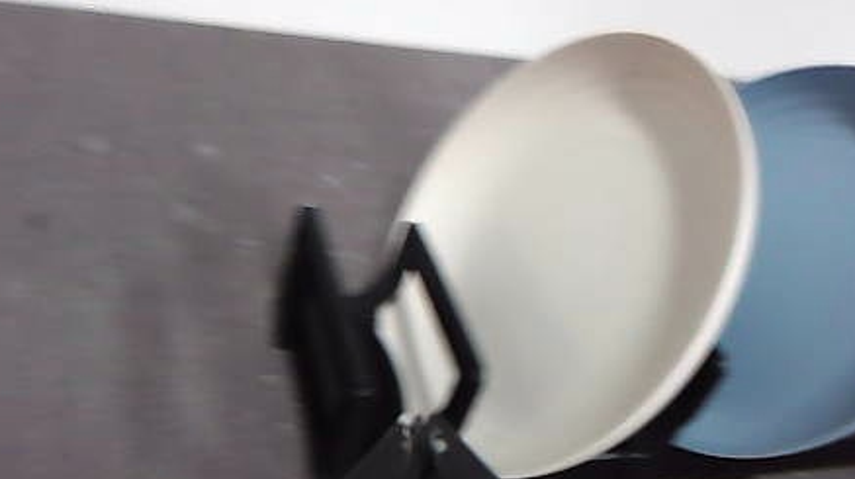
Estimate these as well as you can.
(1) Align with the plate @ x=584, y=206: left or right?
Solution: right
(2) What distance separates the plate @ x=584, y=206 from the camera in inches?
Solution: 16.0in
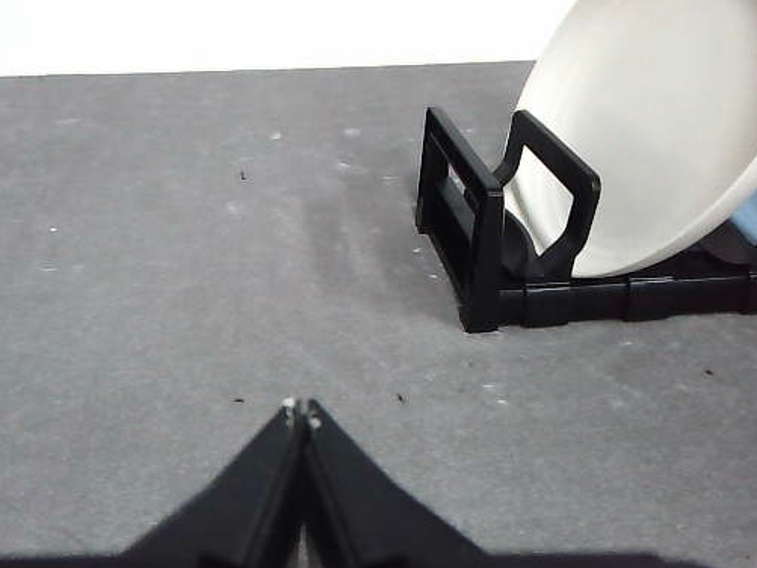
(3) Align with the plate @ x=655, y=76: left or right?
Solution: right
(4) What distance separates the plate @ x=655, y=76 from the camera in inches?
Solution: 14.7in
